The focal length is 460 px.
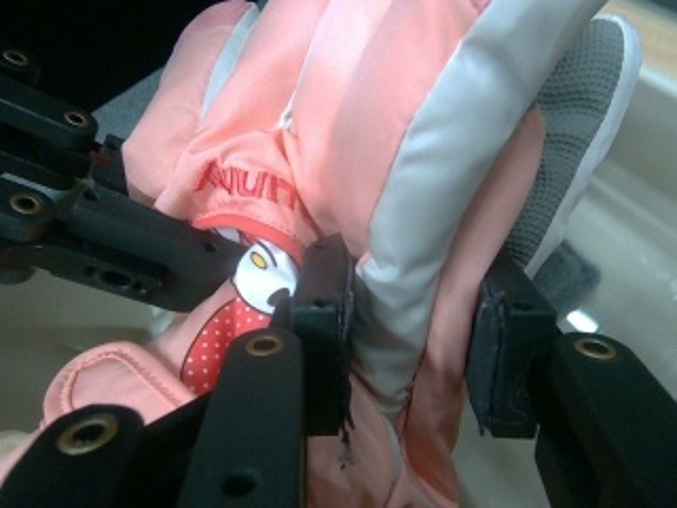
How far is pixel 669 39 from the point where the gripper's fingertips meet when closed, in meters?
0.131

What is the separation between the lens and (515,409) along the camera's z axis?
0.255 feet

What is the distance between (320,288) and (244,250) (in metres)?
0.024

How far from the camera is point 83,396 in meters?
0.087

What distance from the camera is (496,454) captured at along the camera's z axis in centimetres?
17.0

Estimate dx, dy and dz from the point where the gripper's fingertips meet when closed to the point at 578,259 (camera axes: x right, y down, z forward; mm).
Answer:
(90, -4, 81)

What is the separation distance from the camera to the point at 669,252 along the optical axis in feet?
0.604

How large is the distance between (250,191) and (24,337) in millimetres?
151

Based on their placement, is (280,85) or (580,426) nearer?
(580,426)

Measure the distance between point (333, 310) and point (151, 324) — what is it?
0.172 metres

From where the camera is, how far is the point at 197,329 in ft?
0.300

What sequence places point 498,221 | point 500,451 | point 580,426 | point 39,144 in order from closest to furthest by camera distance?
point 580,426
point 498,221
point 39,144
point 500,451

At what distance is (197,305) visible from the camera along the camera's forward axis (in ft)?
0.317

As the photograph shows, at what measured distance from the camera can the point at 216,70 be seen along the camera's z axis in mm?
97

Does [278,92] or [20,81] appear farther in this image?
[20,81]

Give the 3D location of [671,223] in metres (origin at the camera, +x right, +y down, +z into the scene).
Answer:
(0.141, -0.013, 0.188)

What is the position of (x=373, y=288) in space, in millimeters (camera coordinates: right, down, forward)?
(6, 6, 81)

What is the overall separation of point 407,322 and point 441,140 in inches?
1.32

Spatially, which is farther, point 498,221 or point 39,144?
point 39,144

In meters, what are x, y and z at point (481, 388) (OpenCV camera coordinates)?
(0.026, 0.024, 0.082)

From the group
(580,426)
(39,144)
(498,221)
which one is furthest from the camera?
(39,144)

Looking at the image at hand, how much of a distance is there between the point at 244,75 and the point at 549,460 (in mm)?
87

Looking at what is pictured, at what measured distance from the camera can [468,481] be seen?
16.9 cm

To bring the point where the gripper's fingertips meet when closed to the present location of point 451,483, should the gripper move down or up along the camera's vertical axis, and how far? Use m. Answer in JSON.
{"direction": "down", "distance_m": 0.043}

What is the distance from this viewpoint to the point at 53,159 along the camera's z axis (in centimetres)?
11.8

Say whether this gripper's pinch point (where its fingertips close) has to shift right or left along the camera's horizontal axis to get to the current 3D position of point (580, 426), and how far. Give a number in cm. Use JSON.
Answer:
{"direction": "right", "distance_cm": 1.9}

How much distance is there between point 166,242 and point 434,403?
5.9cm
